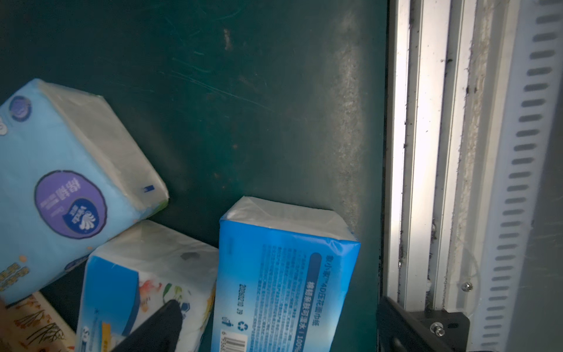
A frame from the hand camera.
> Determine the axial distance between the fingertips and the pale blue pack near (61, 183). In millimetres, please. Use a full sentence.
In the pointing direction, the distance still to close between the jaws and the pale blue pack near (61, 183) is 55 mm.
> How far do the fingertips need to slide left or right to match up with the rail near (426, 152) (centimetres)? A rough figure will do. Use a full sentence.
I need to move sideways to line up with the rail near (426, 152), and the move is 13 cm right.
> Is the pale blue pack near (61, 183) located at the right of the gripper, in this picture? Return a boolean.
False
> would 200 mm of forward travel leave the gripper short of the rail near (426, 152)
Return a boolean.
False
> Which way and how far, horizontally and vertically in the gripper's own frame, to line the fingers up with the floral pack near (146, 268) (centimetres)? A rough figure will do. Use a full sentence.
To line the gripper up with the floral pack near (146, 268) in its own frame, it should move 9 cm left and 2 cm down.
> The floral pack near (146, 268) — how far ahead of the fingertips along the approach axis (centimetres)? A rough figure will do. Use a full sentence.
The forward offset of the floral pack near (146, 268) from the gripper's fingertips along the gripper's axis is 4 cm.
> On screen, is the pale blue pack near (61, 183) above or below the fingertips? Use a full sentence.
The pale blue pack near (61, 183) appears above the fingertips in the image.
